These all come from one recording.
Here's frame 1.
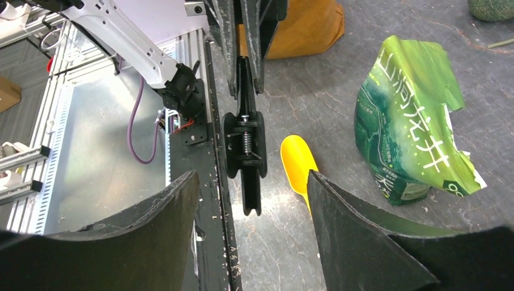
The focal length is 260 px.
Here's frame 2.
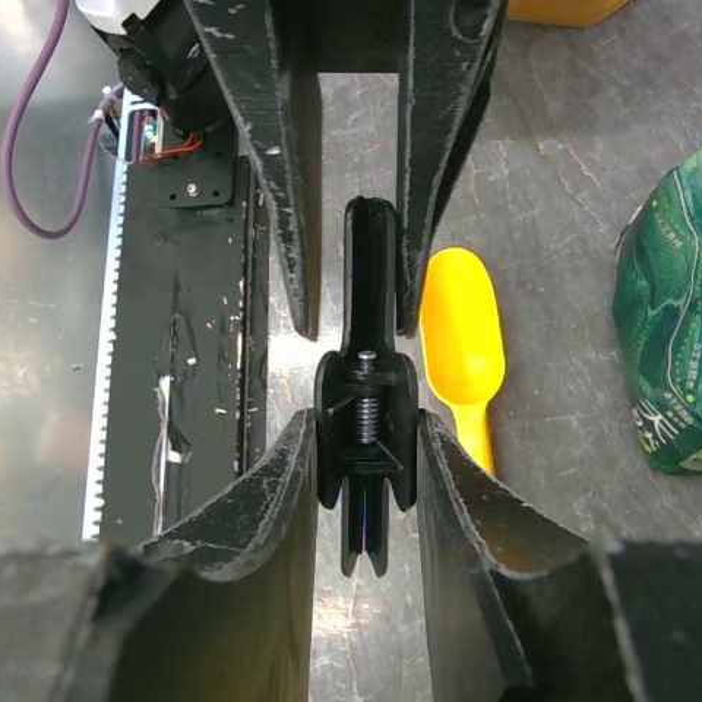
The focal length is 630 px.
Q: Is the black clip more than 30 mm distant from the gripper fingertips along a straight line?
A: no
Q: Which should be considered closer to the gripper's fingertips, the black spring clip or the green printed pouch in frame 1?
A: the black spring clip
